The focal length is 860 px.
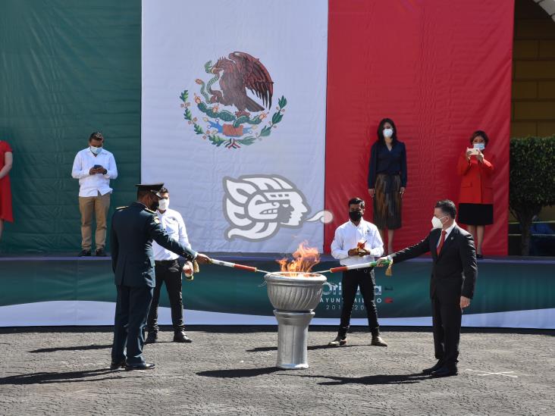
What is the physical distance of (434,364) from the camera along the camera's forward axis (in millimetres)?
9375

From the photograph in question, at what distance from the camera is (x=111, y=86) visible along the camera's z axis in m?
13.0

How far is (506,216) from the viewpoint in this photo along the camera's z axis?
13.2 meters

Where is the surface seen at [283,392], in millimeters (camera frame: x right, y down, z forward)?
(52, 1677, 7852)

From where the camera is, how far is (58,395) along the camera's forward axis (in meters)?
7.64

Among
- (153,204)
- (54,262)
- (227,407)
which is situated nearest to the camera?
(227,407)

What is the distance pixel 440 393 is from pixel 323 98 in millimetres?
6213

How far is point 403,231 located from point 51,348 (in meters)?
5.68

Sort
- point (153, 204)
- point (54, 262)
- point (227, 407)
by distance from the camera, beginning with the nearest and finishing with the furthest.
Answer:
point (227, 407) < point (153, 204) < point (54, 262)

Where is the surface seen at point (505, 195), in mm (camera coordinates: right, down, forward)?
(3477, -185, 13164)

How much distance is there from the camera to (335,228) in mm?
13117

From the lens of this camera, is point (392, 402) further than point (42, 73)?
No

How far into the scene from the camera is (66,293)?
1188cm

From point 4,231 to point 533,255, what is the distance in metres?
8.38

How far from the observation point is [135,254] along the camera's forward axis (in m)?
8.81

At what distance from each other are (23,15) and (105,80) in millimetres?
1517

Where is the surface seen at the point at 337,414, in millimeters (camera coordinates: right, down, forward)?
(486, 1691, 7047)

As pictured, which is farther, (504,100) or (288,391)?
(504,100)

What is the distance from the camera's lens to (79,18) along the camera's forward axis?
1284 centimetres

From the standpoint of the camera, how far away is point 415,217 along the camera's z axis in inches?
522

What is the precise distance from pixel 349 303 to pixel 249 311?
6.65 ft

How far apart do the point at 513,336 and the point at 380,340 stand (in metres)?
2.18

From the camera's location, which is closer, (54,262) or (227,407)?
(227,407)
